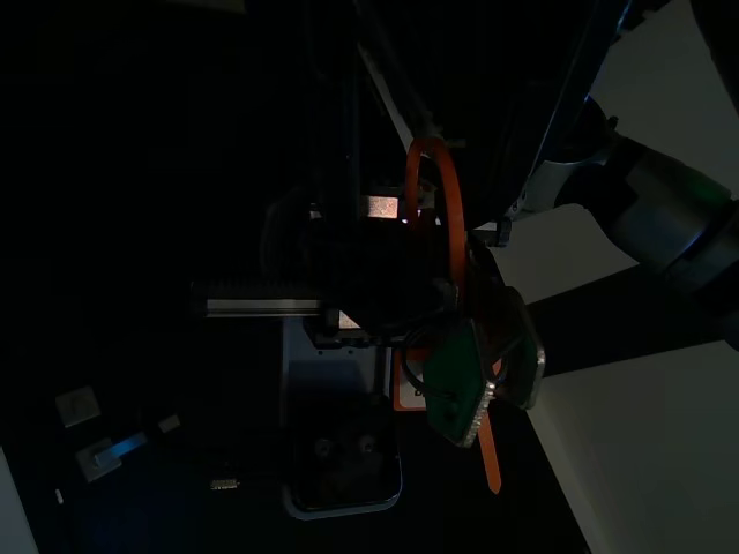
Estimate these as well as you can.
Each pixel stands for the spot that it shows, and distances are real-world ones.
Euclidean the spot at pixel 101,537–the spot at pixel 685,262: 84 centimeters.
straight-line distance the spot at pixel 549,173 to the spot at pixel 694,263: 11 centimeters.
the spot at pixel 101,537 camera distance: 70 centimeters.
